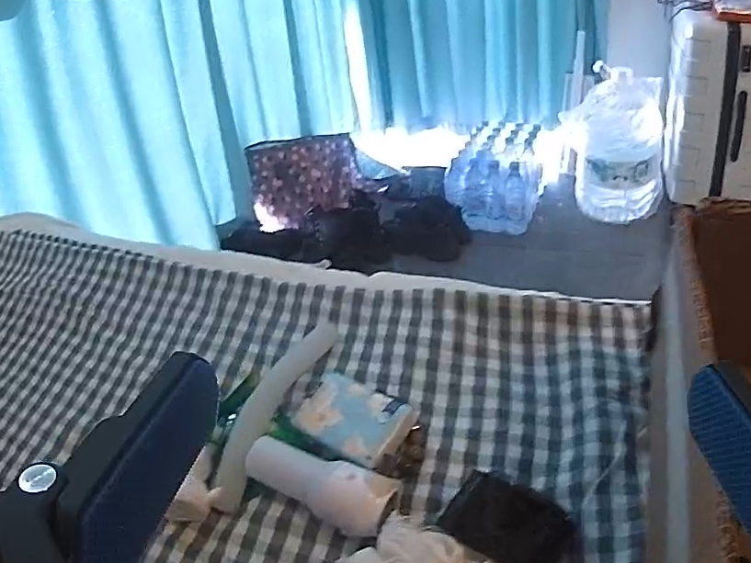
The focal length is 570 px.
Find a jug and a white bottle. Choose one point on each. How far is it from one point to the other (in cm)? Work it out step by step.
Jug: pixel (618, 150), depth ≈ 159.3 cm
White bottle: pixel (319, 485), depth ≈ 30.4 cm
Gap in the image plane ≈ 63.3 cm
Depth gap = 159.3 − 30.4 = 128.9 cm
Distance = √(gap in the image plane² + depth gap²) = √(63.3² + 128.9²) = 143.6 cm
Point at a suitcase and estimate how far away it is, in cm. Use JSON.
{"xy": [723, 113], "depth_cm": 144.9}
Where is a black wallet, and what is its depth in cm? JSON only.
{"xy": [507, 526], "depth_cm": 27.6}
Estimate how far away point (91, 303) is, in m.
0.494
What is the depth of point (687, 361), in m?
0.243
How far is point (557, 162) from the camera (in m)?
1.958
